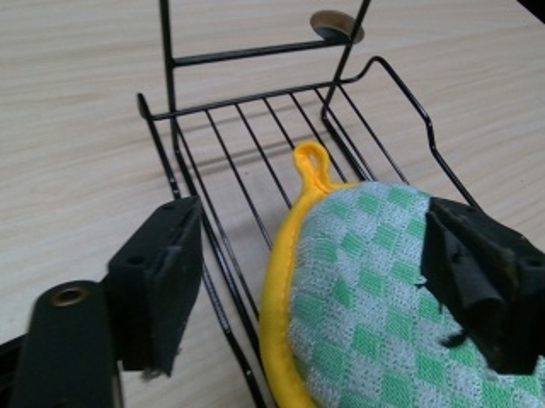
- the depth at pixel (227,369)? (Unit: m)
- The z-distance from the camera to pixel (227,369) is 0.170 meters.
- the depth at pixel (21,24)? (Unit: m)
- The z-distance from the camera to pixel (21,24) is 0.263 meters.
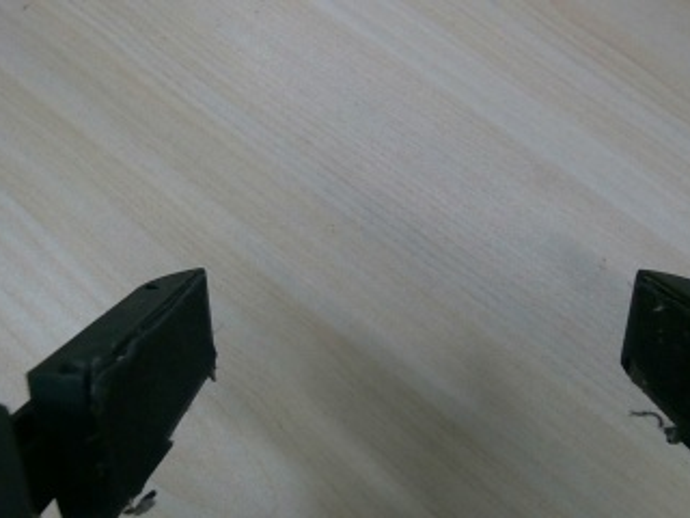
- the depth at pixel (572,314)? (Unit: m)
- The z-distance from the camera to pixel (572,314) is 0.130 meters.
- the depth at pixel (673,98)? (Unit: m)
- The z-distance from the camera to pixel (673,98) is 0.144 meters.
